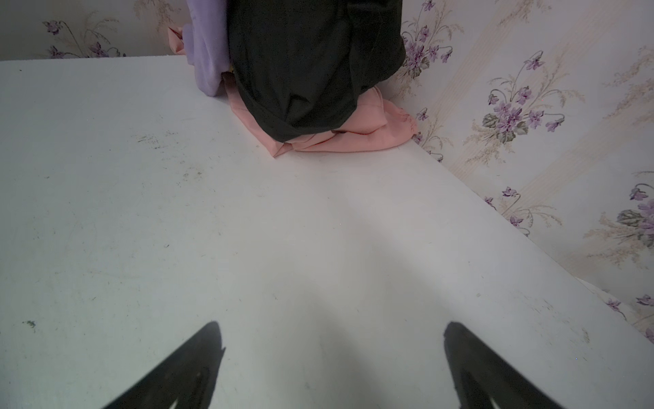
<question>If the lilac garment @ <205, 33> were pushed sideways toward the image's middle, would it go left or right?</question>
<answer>right</answer>
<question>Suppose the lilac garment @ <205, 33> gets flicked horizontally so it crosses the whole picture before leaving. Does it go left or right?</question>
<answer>right</answer>
